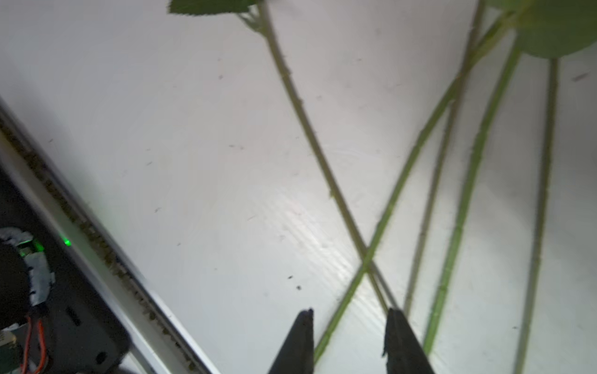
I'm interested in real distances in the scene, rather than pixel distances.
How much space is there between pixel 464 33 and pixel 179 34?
0.610 ft

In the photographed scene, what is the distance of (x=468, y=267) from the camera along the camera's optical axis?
0.176m

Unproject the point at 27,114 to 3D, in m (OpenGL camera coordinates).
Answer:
(-0.206, 0.056, -0.278)

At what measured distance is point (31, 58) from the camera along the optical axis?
10.61 inches

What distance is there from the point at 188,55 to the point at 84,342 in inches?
8.26

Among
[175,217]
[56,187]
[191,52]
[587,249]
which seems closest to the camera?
[587,249]

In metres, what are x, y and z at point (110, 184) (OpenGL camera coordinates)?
(-0.135, 0.005, -0.259)

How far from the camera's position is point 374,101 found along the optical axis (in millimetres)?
181

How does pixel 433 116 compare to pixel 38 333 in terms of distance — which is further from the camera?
pixel 38 333

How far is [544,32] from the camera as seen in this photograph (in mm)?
132

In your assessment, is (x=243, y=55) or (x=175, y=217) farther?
(x=175, y=217)

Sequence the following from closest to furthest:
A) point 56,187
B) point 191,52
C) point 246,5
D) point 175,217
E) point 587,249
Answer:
point 587,249, point 246,5, point 191,52, point 175,217, point 56,187

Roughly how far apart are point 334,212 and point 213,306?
4.30 inches

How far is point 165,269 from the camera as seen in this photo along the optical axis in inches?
9.93

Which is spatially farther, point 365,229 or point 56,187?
point 56,187

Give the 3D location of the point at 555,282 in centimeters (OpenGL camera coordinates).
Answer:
(14.3, -5.0, -16.1)

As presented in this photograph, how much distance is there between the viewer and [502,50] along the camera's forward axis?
0.151 m

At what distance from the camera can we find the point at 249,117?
21.2 cm

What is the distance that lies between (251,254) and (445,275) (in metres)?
0.125

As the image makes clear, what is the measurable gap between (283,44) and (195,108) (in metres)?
0.074

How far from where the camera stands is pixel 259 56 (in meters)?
0.203

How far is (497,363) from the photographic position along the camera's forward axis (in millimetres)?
179

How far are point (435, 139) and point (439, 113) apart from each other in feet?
0.048
